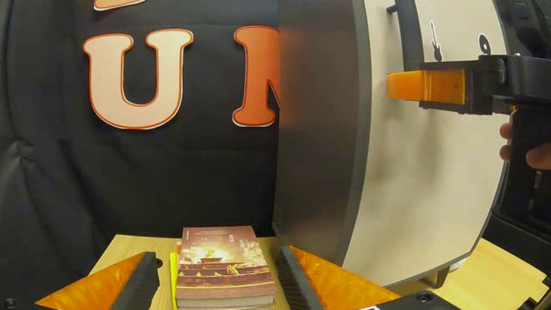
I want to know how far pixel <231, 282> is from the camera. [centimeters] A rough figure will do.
42 cm

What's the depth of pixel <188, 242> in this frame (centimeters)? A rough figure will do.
55 cm

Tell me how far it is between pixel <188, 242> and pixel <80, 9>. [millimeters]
814 mm

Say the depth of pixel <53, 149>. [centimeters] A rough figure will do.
62 cm

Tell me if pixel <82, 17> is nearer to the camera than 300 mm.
No

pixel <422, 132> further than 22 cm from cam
Yes

